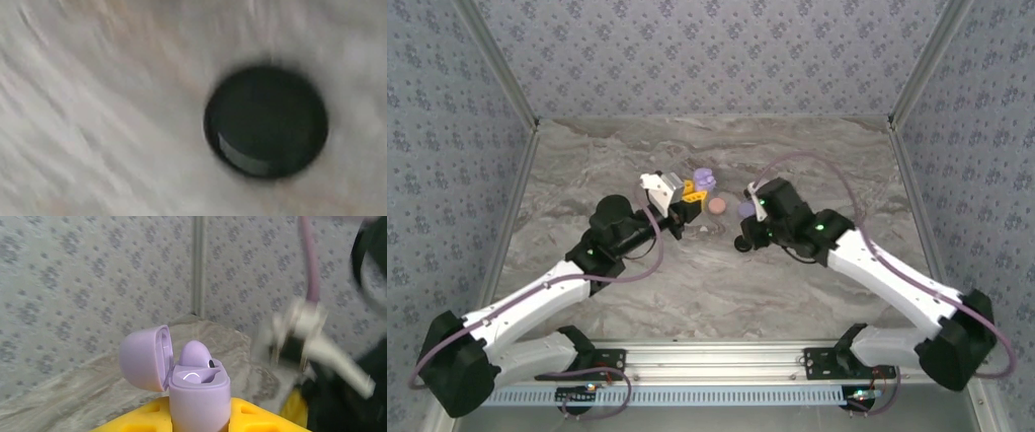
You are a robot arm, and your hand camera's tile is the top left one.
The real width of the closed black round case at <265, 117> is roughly 5 cm.
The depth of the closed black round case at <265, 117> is 25 cm.
